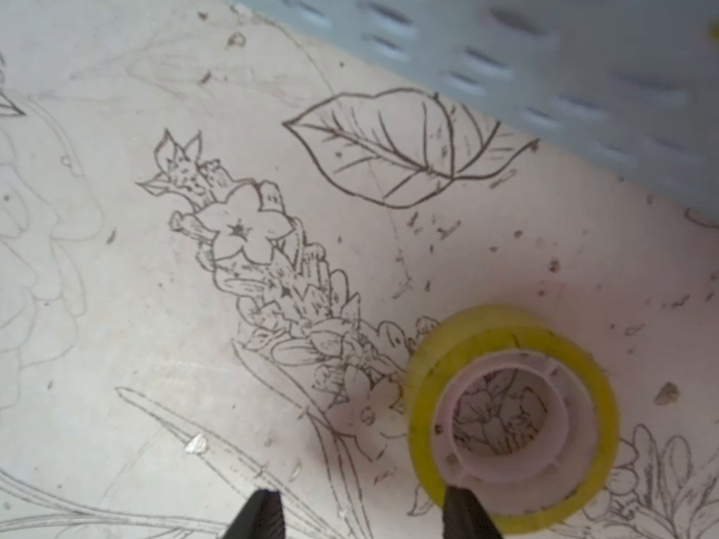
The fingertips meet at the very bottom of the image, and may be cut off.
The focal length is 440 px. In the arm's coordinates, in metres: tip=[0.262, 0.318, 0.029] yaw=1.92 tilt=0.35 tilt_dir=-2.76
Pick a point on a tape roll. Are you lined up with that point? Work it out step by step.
Tape roll: pixel (536, 468)
Spot straight below the gripper: (367, 467)
Error right in the image ~ 0.042 m
Error up in the image ~ 0.003 m
Image right, in the arm's axes = (cos(yaw), sin(yaw)) = (cos(1.92), sin(1.92)) = (-0.342, 0.940)
Image up, in the arm's axes = (-sin(yaw), cos(yaw)) = (-0.940, -0.342)
Move = error right * image right + error up * image up = 0.042 * (-0.342, 0.940) + 0.003 * (-0.940, -0.342) = (-0.017, 0.038) m
New position = tip + move = (0.262, 0.318) + (-0.017, 0.038) = (0.245, 0.356) m
Length of the move = sqrt((-0.017)**2 + 0.038**2) = 0.042 m
Lined up (within 0.02 m)? 0.042 >= 0.02, so no
